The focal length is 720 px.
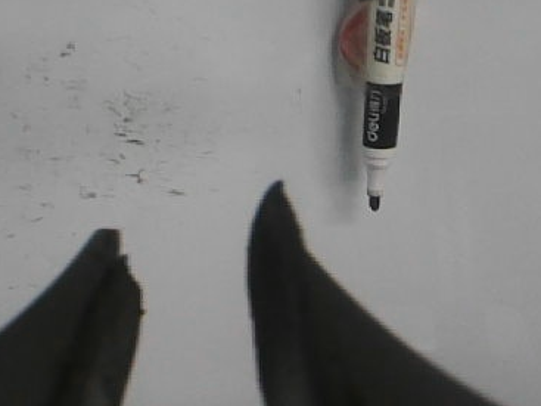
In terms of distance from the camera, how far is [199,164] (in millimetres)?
322

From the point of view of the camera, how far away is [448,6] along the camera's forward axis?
0.307 metres

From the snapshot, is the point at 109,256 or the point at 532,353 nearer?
the point at 109,256

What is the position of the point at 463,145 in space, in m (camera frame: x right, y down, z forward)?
(0.085, -0.026, 0.332)

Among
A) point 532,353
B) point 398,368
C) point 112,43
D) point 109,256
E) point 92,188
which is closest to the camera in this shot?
point 398,368

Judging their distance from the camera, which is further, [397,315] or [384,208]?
[397,315]

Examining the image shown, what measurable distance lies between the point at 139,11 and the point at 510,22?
157 mm

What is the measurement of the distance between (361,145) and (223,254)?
0.084m

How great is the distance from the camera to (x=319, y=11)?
0.301 metres

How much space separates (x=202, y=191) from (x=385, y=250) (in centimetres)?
9.0

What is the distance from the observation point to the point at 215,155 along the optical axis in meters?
0.321

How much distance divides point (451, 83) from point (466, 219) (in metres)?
0.065

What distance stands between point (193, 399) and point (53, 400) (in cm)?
30.9

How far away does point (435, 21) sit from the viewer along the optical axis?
1.012 feet

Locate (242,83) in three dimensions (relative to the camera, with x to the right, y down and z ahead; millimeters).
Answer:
(-12, -51, 309)

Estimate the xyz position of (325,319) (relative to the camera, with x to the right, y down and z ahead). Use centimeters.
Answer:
(0.7, 1.4, 9.5)

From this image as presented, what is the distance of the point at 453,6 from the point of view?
307 millimetres

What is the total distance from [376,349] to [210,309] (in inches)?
10.53

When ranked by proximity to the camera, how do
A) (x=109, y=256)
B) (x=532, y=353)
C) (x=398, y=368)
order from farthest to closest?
(x=532, y=353) > (x=109, y=256) > (x=398, y=368)

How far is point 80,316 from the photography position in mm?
89

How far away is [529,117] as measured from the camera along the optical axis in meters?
0.330

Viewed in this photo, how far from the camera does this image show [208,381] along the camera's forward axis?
1.205ft
